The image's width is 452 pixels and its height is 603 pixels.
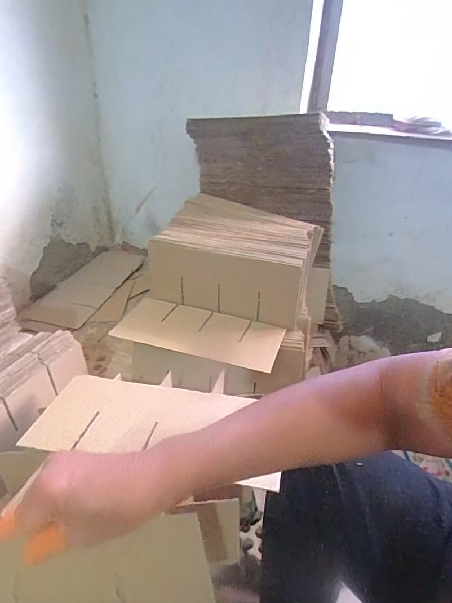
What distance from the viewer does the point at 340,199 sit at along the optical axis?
91.3 cm

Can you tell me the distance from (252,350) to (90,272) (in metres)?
0.679

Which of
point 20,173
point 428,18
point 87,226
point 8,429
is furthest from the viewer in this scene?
point 87,226

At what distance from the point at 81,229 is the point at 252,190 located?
568 mm

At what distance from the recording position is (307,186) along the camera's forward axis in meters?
0.842

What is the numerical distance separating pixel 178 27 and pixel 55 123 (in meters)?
0.389

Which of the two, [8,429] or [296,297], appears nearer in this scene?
[8,429]

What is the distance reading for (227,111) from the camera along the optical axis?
1.131 meters

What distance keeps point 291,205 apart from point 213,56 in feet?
1.297

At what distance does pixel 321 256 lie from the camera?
0.879 m

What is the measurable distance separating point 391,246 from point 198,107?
0.724 meters

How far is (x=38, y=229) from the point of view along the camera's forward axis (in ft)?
3.251

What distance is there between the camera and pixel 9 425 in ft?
1.751

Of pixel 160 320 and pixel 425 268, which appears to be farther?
pixel 425 268

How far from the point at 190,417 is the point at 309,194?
23.37 inches

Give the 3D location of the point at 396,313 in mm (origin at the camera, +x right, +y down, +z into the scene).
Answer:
(479, 34, 1024)

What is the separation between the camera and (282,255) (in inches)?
26.50

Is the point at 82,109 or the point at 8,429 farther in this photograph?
the point at 82,109

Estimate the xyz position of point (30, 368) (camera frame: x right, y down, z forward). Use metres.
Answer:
(-0.312, 0.107, 0.582)

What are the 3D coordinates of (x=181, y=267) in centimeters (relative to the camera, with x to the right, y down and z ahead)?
(-9.0, -6.8, 73.9)

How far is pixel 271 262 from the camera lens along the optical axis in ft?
2.138

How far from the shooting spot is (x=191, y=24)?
78.5 centimetres

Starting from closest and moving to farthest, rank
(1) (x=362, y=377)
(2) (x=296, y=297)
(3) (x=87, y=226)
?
1. (1) (x=362, y=377)
2. (2) (x=296, y=297)
3. (3) (x=87, y=226)
